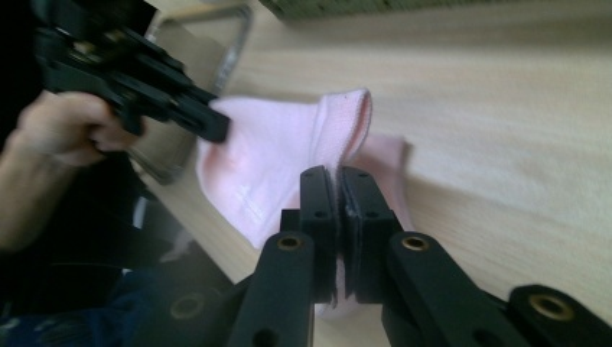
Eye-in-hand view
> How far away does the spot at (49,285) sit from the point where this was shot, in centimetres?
45.9
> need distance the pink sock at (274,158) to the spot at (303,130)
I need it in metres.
0.029
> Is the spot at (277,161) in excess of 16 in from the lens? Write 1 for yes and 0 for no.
0
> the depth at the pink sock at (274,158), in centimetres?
19.3
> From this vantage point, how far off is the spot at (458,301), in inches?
2.1
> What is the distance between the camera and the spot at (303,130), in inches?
6.9
